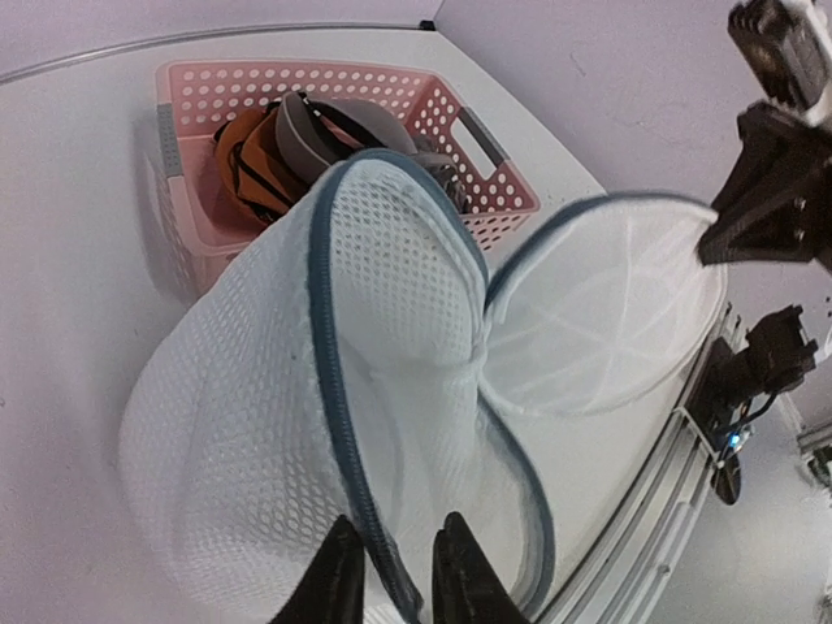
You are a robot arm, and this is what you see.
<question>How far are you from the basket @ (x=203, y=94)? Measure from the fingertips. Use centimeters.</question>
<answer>37.9</answer>
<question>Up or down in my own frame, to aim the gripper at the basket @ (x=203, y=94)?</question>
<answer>up</answer>
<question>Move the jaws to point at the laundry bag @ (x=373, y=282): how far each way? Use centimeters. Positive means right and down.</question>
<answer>(-0.9, -3.3)</answer>
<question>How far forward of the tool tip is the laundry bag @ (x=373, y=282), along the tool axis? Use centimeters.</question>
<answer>6.9</answer>
